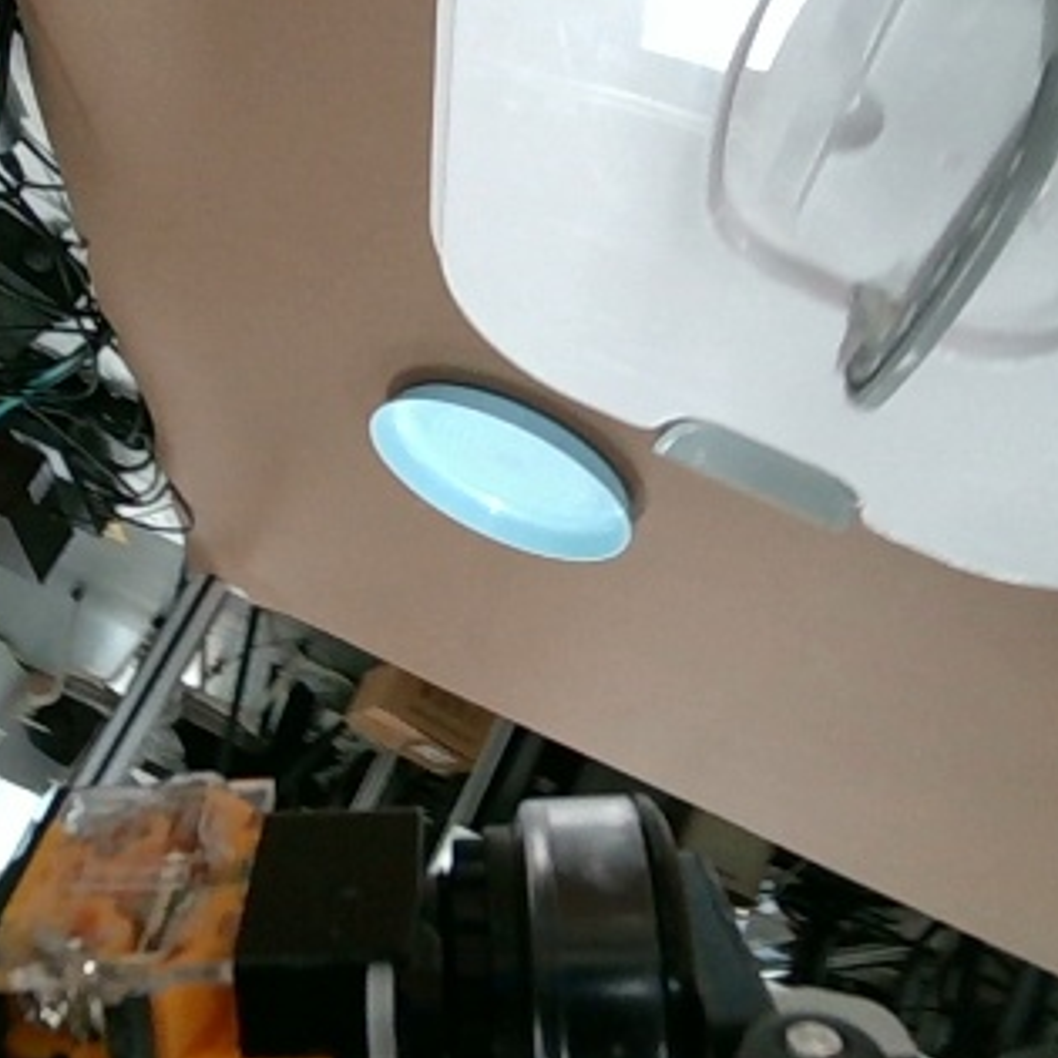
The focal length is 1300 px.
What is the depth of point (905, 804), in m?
1.089
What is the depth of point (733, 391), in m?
0.385
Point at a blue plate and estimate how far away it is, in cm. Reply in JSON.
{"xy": [478, 455], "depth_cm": 86.8}
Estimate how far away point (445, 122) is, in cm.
34.4
